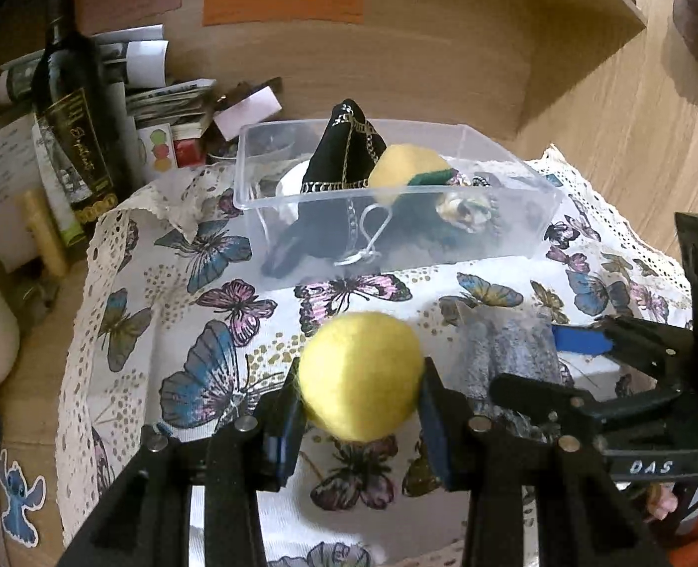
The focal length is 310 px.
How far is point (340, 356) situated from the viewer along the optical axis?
3.79 inches

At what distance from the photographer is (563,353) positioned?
0.18 metres

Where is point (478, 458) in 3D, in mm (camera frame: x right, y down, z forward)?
(33, 45, 64)

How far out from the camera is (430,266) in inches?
9.34

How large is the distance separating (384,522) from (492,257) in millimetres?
228

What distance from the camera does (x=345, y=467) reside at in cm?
12.5

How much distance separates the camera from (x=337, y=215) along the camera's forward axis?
0.573ft

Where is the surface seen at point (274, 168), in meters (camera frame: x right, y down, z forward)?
(-0.081, -0.124, 0.307)

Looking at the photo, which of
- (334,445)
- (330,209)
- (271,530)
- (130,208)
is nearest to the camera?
(271,530)

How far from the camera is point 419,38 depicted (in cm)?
32.5

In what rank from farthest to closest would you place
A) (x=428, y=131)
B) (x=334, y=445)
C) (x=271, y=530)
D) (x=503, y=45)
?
1. (x=503, y=45)
2. (x=428, y=131)
3. (x=334, y=445)
4. (x=271, y=530)

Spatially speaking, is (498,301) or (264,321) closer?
(264,321)

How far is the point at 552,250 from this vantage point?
27.7 cm

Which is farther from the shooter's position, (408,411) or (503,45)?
(503,45)

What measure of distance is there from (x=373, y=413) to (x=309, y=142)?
28.0 cm

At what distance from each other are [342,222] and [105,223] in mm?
196

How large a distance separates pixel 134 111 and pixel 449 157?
363 millimetres

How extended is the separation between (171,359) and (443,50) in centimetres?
49.9

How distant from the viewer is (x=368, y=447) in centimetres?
13.4

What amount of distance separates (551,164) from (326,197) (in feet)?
1.46

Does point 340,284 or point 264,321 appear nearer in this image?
point 264,321

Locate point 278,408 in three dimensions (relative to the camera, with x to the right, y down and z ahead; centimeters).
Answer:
(-2.2, 3.8, 8.6)

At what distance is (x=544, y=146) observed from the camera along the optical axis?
1.356ft
